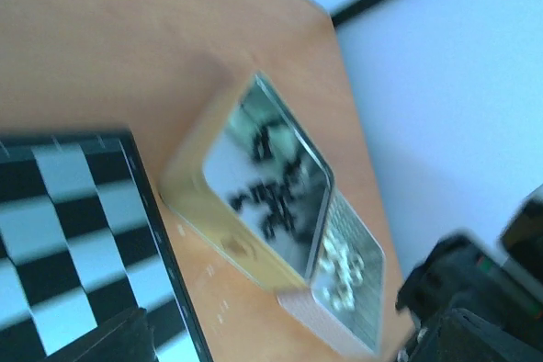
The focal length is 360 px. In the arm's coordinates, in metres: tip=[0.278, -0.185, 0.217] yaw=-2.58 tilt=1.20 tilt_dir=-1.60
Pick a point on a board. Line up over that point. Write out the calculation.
Board: at (86, 254)
Where the gripper would land: (8, 352)
Error right in the image ≈ 0.027 m
Error up in the image ≈ 0.062 m
Image right, in the arm's axes = (cos(yaw), sin(yaw)) = (cos(-2.58), sin(-2.58)) = (-0.846, -0.533)
Image up, in the arm's axes = (-sin(yaw), cos(yaw)) = (0.533, -0.846)
Move = error right * image right + error up * image up = 0.027 * (-0.846, -0.533) + 0.062 * (0.533, -0.846) = (0.010, -0.067) m
New position = tip + move = (0.278, -0.185) + (0.010, -0.067) = (0.288, -0.252) m
Length of the move = sqrt(0.010^2 + (-0.067)^2) = 0.068 m
Lined up already (within 0.02 m)? 0.068 >= 0.02, so no
